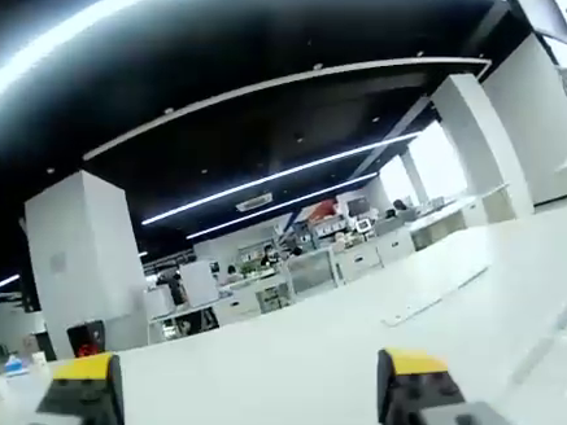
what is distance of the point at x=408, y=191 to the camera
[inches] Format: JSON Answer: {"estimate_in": 209.1}
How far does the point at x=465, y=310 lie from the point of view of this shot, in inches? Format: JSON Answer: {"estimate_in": 13.9}
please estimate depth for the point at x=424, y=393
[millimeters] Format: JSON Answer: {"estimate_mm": 68}
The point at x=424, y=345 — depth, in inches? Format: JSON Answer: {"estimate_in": 12.4}
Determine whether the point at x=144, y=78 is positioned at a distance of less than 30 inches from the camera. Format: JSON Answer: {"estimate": false}
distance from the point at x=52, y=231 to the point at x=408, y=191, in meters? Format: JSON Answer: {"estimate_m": 6.019}
